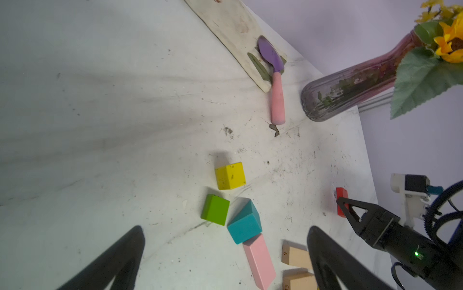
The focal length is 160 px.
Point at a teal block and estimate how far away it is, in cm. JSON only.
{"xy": [245, 227], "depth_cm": 22.6}
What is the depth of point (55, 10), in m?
0.17
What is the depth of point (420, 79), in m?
0.24
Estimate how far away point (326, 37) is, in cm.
47.1
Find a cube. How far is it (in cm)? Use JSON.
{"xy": [230, 178], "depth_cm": 21.4}
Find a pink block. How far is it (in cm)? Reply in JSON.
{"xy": [256, 250], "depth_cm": 23.1}
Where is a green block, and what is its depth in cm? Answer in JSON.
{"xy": [214, 210], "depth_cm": 20.7}
